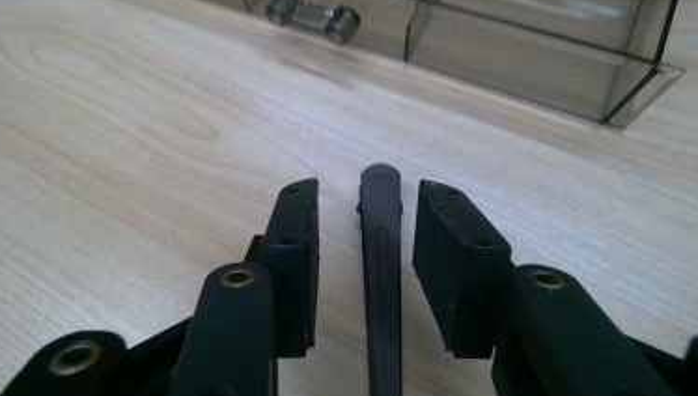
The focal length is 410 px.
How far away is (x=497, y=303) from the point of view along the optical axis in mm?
74

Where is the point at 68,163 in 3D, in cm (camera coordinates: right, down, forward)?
(-10.6, -1.3, 14.9)

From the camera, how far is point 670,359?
6.2 cm

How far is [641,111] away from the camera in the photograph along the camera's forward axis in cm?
13.0

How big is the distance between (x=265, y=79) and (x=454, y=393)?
4.98 inches

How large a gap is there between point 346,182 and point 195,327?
0.088 m

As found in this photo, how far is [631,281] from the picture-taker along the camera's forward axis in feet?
0.398

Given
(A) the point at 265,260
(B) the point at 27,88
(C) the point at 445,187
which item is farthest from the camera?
(B) the point at 27,88

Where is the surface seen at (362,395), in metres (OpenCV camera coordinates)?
(0.004, 0.055, 0.113)

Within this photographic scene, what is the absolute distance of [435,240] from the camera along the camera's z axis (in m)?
0.087

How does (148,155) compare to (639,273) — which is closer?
(639,273)

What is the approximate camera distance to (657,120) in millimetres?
141

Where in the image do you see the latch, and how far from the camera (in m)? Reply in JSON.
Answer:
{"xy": [310, 14], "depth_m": 0.147}

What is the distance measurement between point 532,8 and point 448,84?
0.165 ft

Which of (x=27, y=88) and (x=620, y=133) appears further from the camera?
(x=27, y=88)

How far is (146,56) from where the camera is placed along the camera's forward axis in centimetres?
16.7

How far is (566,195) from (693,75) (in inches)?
2.69

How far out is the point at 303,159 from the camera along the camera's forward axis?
0.470 ft
